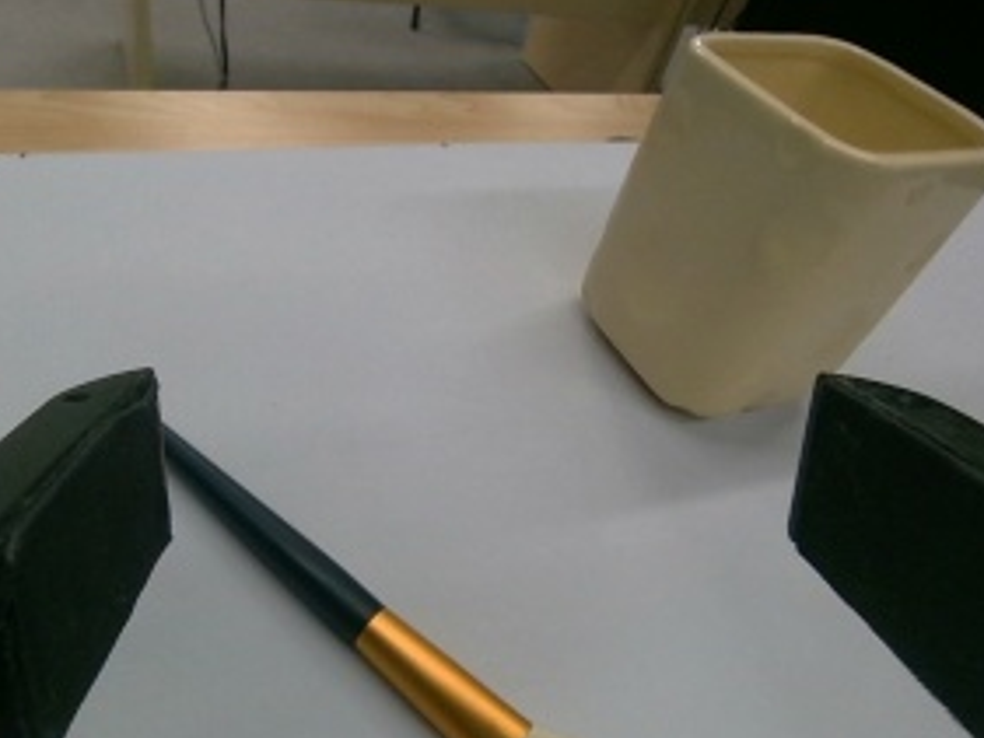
[request] Should I advise someone starting from the cup to search to the left in the image for the gold ferrule?
[reply] Yes
[request] Suppose a gap were cut just big enough for the gold ferrule to drop through. Could the cup be dropped through it?
[reply] No
[request] As the camera sees it, on which side, left or right, is the gold ferrule free to be touched without a sideways swipe also catching the cup?
[reply] Left
[request] If you read the image row by row starting at the top edge, which of the cup or the gold ferrule comes up first?
[reply] The cup
[request] In a smallest-to-largest lineup, would putting the cup after the gold ferrule be a mistake?
[reply] No
[request] If y grows downward from the top of the photo, does the gold ferrule have a bigger y than the cup?
[reply] Yes
